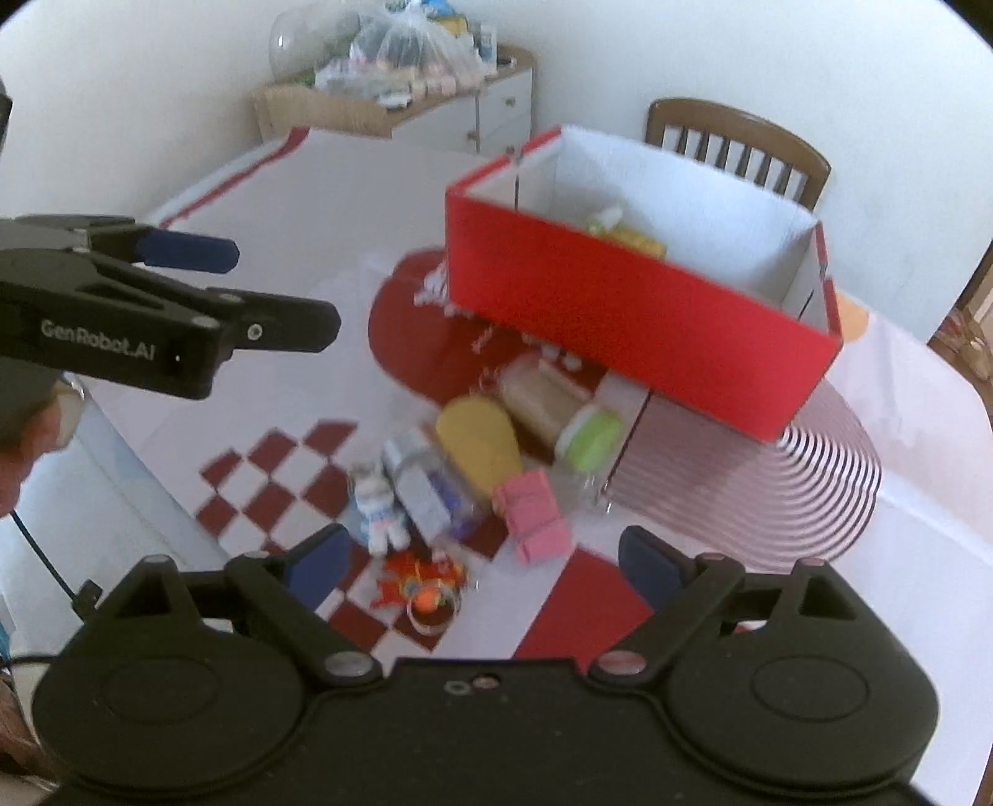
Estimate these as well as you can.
Prompt: Can you tell me which is farther away, the orange toy @ (x=429, y=593) or the jar @ (x=547, y=400)? Answer in JSON.
Response: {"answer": "jar"}

Prompt: In this image, is the pink block @ (x=534, y=515) narrower than 3 inches? Answer in JSON.
Response: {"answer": true}

Prompt: What is the longest measurement of the pink block @ (x=534, y=515)? Give it in inches. Roughly is fine. Answer in JSON.
Response: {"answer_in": 2}

Prompt: Please identify which of the red box @ (x=621, y=323) and the silvery pack @ (x=422, y=490) is nearest the camera. Answer in JSON.
Response: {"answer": "silvery pack"}

